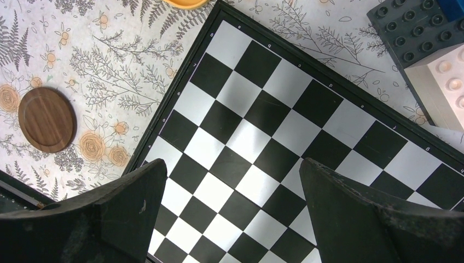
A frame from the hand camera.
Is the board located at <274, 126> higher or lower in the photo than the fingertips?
Higher.
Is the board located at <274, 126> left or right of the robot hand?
Right.
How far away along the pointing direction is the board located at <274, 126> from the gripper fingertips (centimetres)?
Roughly 8.1 cm.
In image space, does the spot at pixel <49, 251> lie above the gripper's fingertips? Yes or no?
No.
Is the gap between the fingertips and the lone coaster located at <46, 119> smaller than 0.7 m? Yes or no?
Yes.
